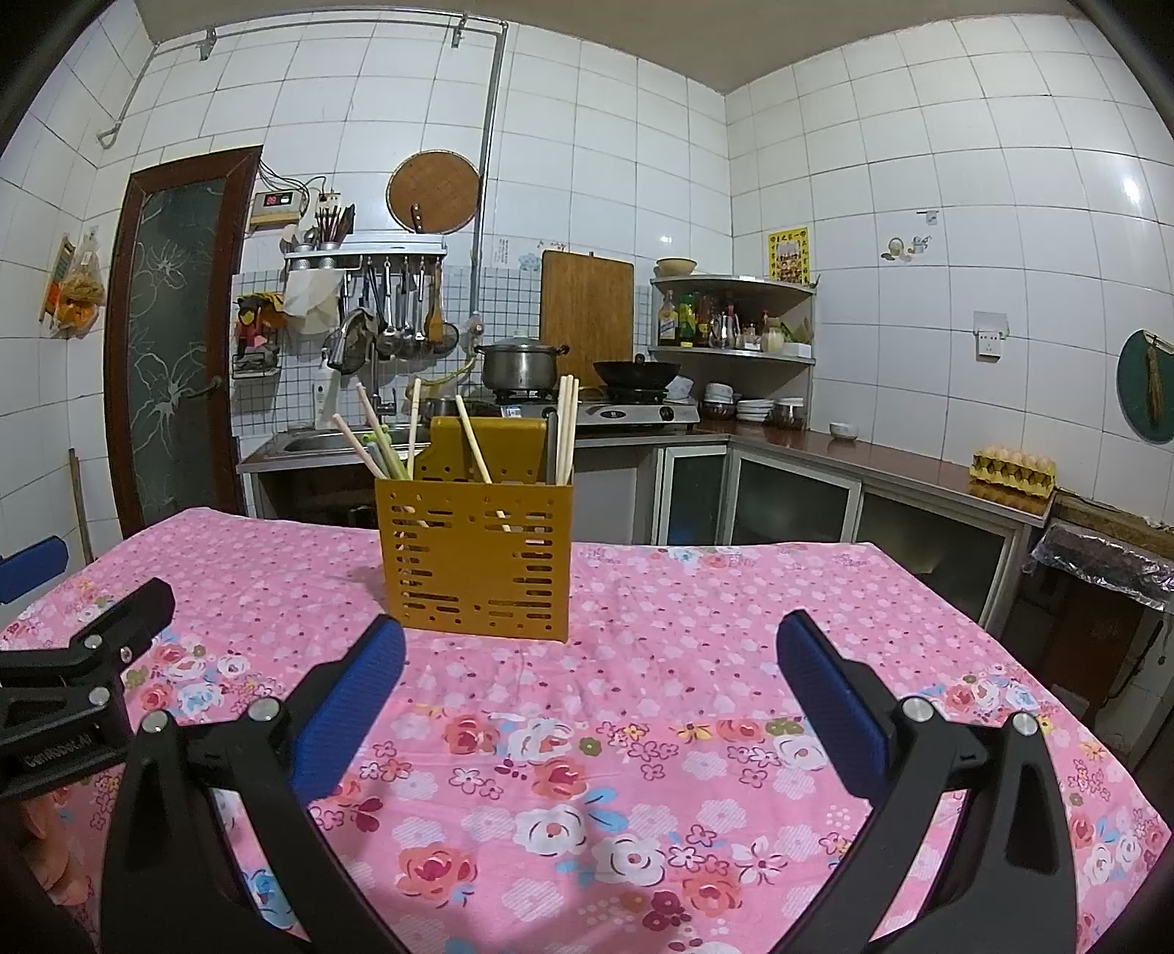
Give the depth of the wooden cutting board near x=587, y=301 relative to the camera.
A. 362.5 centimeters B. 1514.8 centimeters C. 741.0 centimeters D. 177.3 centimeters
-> D
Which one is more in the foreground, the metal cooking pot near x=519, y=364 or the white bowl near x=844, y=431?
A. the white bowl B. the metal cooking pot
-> B
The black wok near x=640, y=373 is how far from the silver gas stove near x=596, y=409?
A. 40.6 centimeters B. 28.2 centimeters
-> B
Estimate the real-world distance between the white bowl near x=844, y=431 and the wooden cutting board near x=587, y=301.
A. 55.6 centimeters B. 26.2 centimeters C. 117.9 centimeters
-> C
